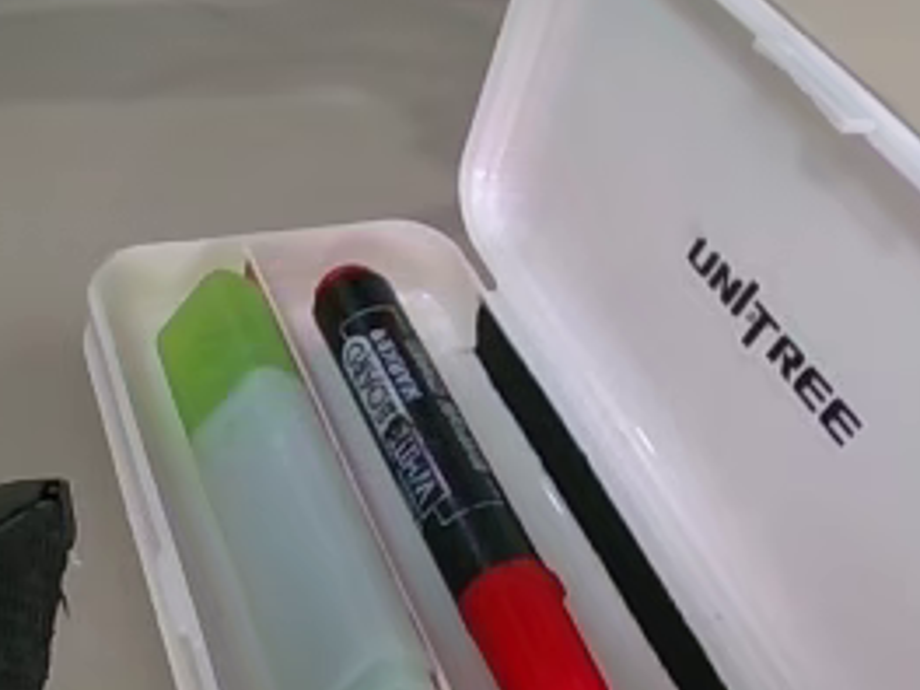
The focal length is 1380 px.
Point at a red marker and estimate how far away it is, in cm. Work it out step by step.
Position in the image: (508, 593)
Opposite edges: (421, 526), (500, 487)
Apparent size = √((500 - 421)² + (526 - 487)²) = 88 px
Real size ≈ 1.6 cm
Distance = focal length × real size / apparent size = 1380 × 1.6 / 88 = 25.1 cm
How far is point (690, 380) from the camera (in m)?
0.26
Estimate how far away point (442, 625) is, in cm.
25.1
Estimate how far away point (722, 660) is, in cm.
24.1
